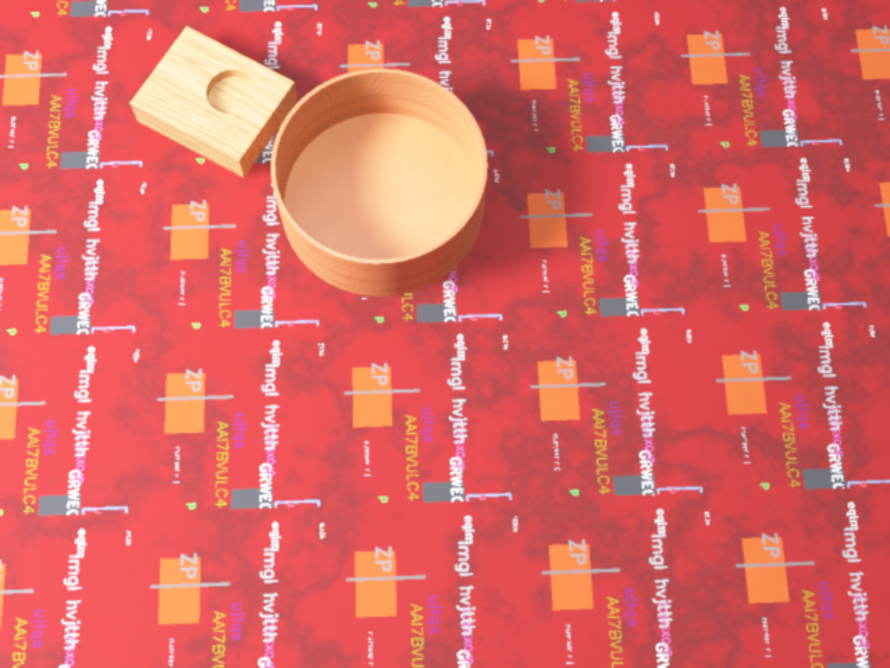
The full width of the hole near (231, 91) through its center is 0.044 meters.
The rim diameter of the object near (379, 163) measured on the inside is 0.168 meters.
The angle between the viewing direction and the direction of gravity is 20 degrees.
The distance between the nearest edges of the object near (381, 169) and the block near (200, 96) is 0.028 meters.
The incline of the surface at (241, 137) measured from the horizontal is 0 degrees.
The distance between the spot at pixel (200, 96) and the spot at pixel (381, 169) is 0.165 meters.
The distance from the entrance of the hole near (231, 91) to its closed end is 0.012 meters.
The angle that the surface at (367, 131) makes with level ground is 0 degrees.
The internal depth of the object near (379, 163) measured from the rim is 0.068 meters.
